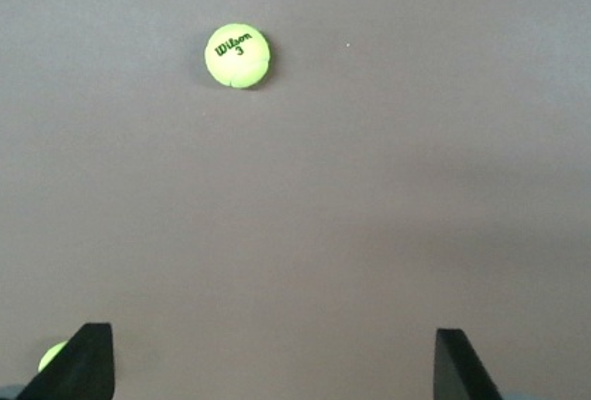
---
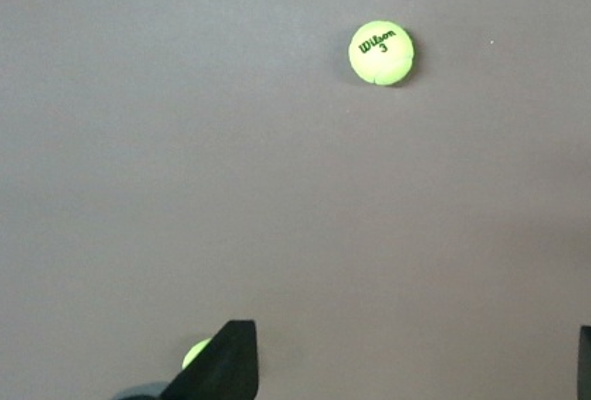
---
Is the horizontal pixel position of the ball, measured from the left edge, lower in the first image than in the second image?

yes

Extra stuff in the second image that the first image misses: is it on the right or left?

left

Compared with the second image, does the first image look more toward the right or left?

right

